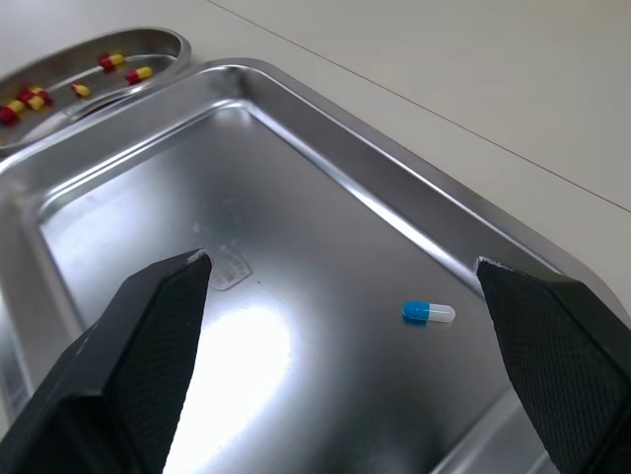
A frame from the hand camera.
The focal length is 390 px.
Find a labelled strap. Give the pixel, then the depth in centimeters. I don't see the labelled strap anywhere in the frame.
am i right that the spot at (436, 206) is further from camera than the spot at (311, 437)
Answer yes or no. Yes.
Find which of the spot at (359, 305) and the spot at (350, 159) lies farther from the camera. The spot at (350, 159).
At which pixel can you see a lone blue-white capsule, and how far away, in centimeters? (427, 313), 17.0 cm
